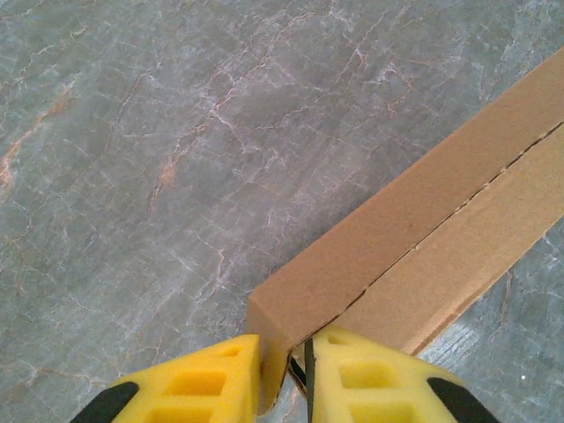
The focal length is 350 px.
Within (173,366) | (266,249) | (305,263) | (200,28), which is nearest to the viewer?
(173,366)

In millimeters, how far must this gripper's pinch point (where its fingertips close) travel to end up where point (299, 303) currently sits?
16

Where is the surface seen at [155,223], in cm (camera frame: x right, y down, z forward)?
(-8.9, 0.8, 25.3)

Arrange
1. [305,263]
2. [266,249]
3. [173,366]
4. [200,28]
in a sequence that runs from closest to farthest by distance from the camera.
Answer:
[173,366]
[305,263]
[266,249]
[200,28]

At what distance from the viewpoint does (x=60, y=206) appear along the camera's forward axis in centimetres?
24.7

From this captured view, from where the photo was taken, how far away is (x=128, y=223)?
25.0cm

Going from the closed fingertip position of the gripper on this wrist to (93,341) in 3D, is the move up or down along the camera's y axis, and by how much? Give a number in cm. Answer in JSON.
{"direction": "down", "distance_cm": 5.2}

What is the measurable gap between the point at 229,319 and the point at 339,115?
18.4cm

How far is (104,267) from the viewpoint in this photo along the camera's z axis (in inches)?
9.52

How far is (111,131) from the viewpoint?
0.866 ft

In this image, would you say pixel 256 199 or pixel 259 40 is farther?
pixel 259 40

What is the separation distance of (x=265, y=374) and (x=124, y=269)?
0.19 meters

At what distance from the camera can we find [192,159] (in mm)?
266

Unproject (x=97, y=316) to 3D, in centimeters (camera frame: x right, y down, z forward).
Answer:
(-12.3, 7.1, 23.4)

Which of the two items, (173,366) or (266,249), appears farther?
(266,249)

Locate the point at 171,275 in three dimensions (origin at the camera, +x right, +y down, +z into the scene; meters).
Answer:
(-0.075, 0.045, 0.246)

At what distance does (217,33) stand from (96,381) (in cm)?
28.0

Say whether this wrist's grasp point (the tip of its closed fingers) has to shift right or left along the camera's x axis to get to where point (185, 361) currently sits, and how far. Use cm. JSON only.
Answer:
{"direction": "left", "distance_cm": 2.1}

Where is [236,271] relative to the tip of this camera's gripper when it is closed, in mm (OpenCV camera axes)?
(-31, 8, 158)

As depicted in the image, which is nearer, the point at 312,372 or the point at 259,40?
the point at 312,372

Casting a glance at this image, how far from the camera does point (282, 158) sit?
10.84 inches

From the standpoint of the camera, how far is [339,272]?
8.8 cm

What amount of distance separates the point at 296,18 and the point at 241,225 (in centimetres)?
19.3

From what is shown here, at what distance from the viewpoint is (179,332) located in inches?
9.36

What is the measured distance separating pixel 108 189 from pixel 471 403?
0.842 feet

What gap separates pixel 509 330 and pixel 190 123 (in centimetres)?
29.6

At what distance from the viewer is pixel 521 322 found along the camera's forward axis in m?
0.27
